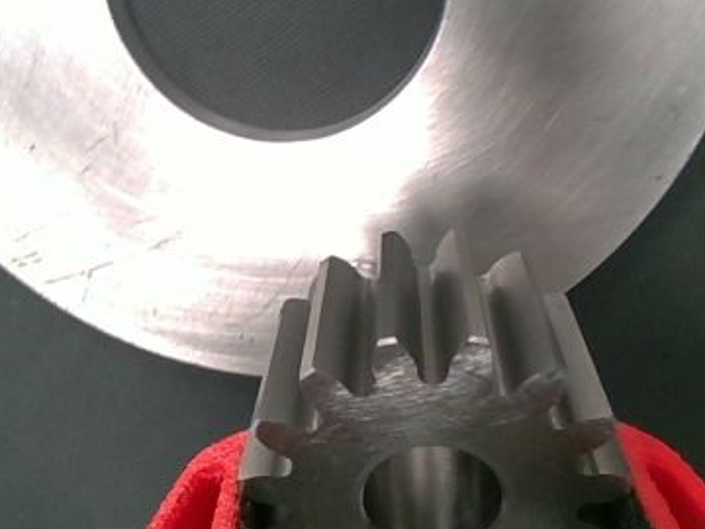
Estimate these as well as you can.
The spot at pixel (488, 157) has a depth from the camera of 0.12 metres.
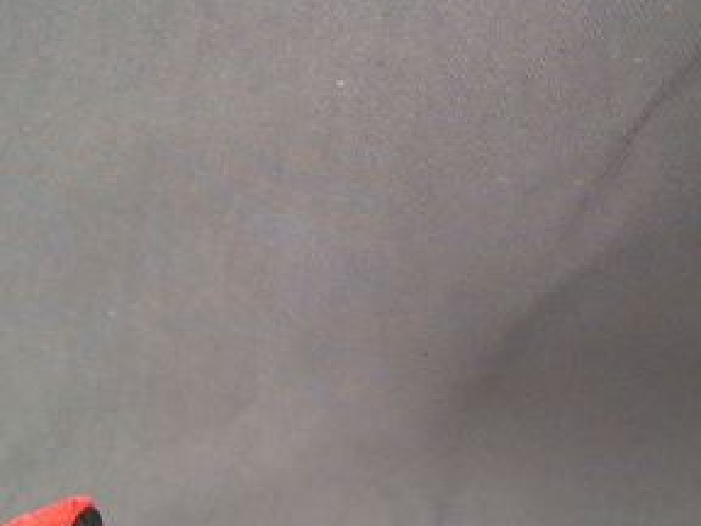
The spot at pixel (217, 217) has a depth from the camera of 0.22 metres.
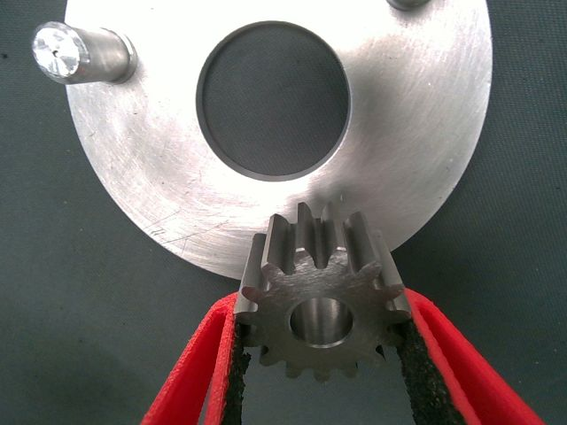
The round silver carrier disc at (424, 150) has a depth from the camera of 0.11 metres.
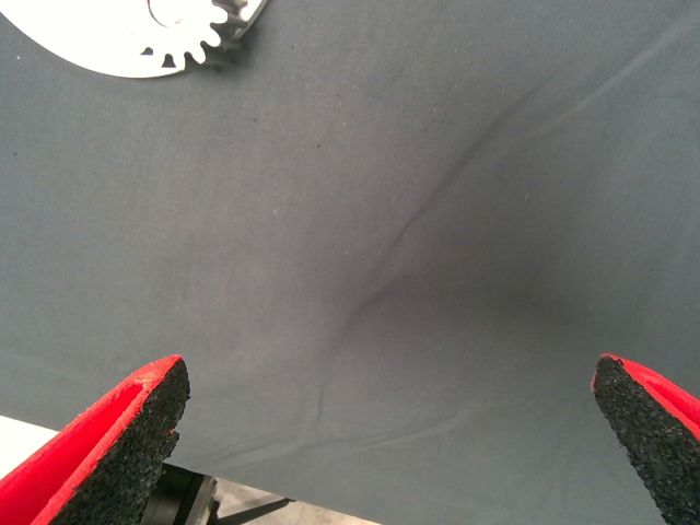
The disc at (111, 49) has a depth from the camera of 0.17 metres.
